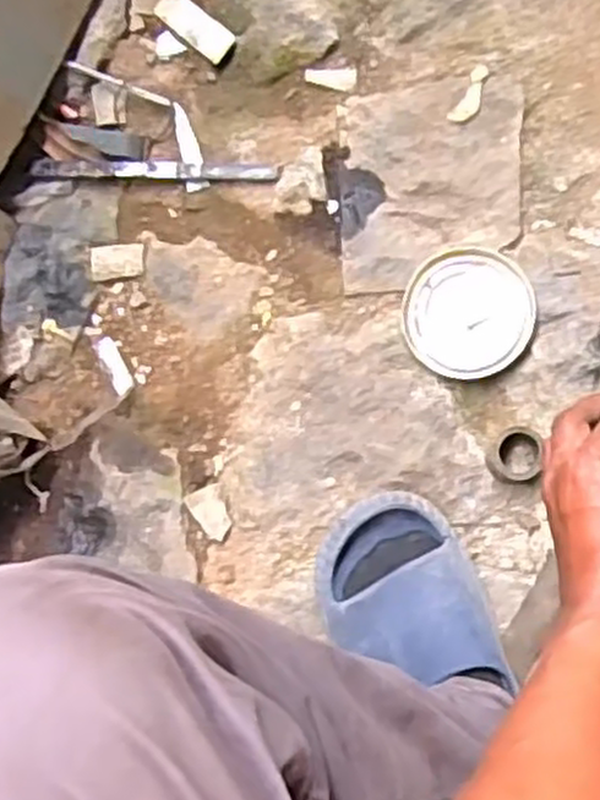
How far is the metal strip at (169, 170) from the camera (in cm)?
78.4
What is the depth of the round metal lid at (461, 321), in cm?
73.4
